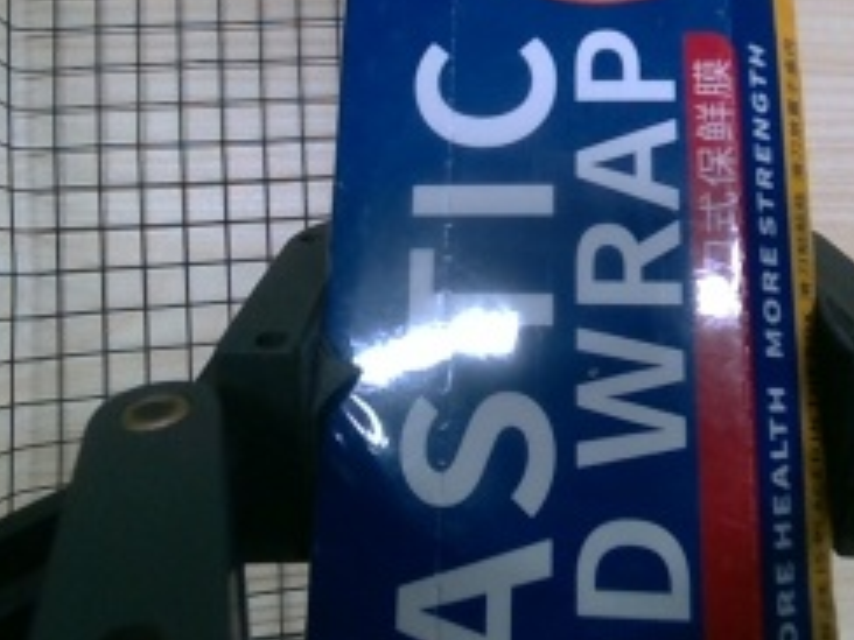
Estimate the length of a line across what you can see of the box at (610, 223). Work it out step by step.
Real span ≈ 4.8 cm
Endpoints: (334, 223), (806, 223)
Span in pixels = 806 − 334 = 472 px
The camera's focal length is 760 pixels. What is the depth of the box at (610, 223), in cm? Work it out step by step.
Depth = focal length × real span ÷ span in pixels = 760 × 4.8 ÷ 472 = 7.7 cm
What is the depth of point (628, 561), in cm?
6.9
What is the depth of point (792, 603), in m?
0.07
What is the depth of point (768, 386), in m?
0.07
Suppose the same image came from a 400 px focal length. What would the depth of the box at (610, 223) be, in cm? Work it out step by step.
Depth = focal length × real span ÷ span in pixels = 400 × 4.8 ÷ 472 = 4.1 cm
